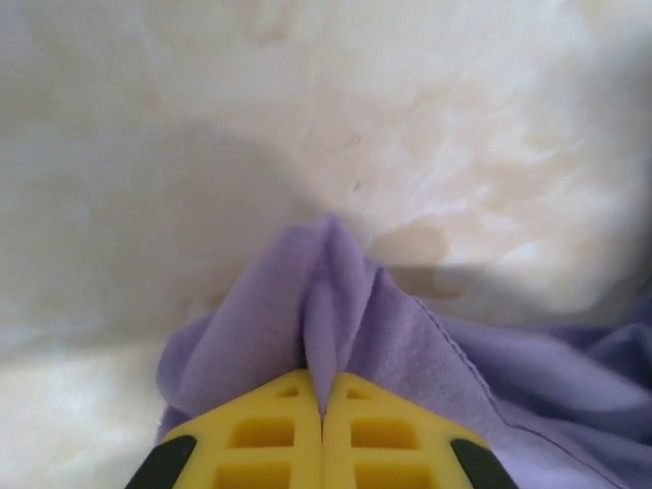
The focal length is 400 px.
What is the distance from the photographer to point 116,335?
114mm

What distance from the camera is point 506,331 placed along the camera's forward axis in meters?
0.127

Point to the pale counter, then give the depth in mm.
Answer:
(204, 122), 110 mm

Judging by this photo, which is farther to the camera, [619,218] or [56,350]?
[619,218]

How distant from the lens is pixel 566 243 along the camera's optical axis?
0.136 metres

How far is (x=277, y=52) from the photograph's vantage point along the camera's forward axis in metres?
0.111

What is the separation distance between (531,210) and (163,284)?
118 mm

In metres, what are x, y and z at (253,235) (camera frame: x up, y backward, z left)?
(0.004, -0.117, 0.019)

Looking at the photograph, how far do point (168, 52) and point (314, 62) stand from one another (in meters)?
0.039

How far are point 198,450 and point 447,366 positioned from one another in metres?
0.077

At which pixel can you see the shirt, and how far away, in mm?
(336, 307), 108 mm

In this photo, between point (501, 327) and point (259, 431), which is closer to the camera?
point (259, 431)

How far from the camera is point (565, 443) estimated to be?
122mm

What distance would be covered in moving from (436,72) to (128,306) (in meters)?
0.113

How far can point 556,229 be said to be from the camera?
13.4 cm

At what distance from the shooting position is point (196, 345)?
4.41 inches

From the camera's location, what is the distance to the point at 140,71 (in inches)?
4.15

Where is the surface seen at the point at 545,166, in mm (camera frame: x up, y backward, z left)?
(27, -130, -74)
